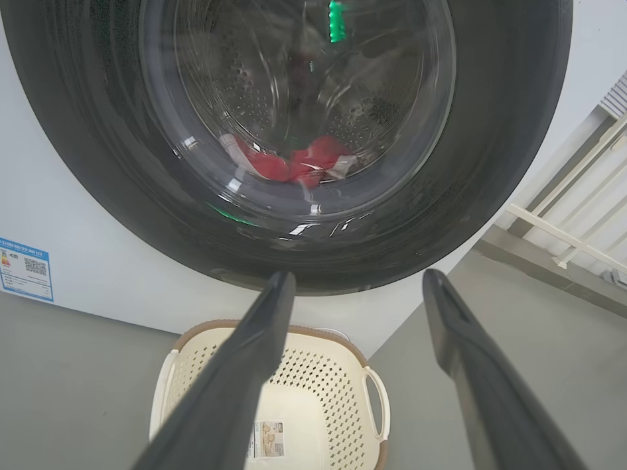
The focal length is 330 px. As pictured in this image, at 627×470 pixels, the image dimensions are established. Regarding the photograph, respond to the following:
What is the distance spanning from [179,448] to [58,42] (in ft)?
1.24

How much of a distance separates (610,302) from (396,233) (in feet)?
6.76

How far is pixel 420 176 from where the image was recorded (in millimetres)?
364

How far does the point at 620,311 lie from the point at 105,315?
96.11 inches

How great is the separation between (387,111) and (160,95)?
0.26 metres

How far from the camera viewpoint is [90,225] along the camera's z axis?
44.9 centimetres

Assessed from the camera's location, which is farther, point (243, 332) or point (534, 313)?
point (534, 313)

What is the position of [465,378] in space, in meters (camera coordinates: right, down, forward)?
(0.033, 0.032, 0.066)

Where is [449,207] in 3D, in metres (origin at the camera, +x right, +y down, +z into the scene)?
(0.159, -0.033, 0.366)

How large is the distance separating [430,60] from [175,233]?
0.35 metres

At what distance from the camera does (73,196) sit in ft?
1.39

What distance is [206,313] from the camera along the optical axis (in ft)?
1.79

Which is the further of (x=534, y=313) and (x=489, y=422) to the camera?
(x=534, y=313)

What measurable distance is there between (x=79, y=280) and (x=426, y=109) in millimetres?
534

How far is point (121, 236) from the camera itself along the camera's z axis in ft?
1.51

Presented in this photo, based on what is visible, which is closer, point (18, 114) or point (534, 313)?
point (18, 114)

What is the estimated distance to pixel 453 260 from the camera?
0.47 metres

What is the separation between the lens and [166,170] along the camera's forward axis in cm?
38.6

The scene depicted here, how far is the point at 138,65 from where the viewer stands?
34.5cm

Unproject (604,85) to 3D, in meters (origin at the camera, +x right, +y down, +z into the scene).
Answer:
(0.324, -0.170, 0.321)

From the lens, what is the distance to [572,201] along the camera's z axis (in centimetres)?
154.0

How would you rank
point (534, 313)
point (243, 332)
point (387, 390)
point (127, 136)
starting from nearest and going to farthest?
point (243, 332) → point (127, 136) → point (387, 390) → point (534, 313)

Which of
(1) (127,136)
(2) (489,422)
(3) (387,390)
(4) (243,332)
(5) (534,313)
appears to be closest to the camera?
(2) (489,422)
